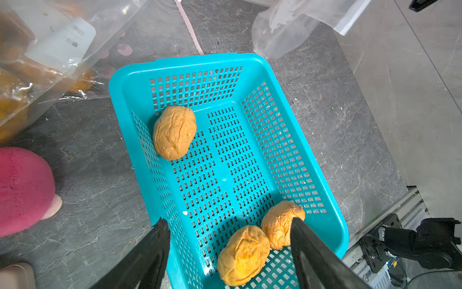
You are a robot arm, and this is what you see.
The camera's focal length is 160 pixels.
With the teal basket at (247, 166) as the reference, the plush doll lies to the left in the picture.
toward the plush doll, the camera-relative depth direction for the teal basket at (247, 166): closer
